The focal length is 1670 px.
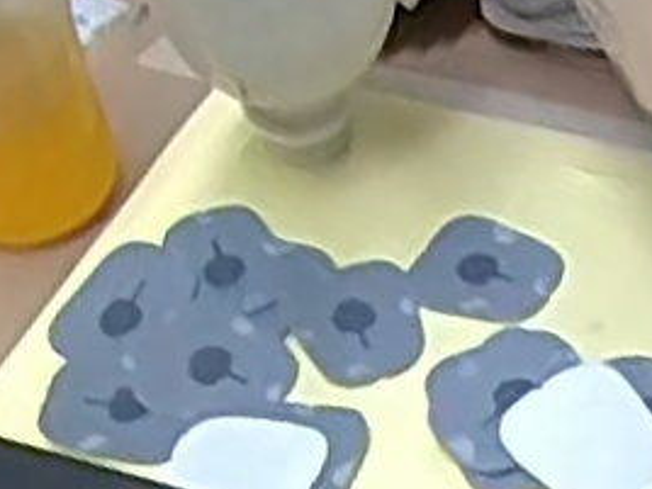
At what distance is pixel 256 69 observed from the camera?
0.447 metres

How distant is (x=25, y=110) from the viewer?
447 mm

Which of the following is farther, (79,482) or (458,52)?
(458,52)

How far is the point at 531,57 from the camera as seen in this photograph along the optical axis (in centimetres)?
49.1

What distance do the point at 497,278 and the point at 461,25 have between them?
0.317 ft

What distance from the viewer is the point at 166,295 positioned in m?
0.450

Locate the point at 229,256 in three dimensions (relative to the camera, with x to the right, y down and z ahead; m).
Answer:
(-0.026, 0.003, 0.455)

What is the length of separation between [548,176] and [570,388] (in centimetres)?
8.0

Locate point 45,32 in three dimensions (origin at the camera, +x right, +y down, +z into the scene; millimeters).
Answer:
(-72, -55, 443)

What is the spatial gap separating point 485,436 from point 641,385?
0.135 feet

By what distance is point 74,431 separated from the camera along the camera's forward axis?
1.401 feet

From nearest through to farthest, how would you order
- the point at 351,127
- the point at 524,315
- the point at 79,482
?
the point at 79,482 < the point at 524,315 < the point at 351,127

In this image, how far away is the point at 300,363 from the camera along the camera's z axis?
1.410ft

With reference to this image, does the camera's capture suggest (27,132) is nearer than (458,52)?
Yes

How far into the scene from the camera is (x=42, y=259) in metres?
0.472

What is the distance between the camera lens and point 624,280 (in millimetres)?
431

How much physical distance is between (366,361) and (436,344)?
0.019 meters

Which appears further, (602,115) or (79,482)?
(602,115)

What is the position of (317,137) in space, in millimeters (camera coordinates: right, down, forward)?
(-2, -30, 476)

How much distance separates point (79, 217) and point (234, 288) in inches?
2.09

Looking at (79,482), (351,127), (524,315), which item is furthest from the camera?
(351,127)

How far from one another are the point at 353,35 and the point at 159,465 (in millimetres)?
132

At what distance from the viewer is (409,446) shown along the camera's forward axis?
40.7cm
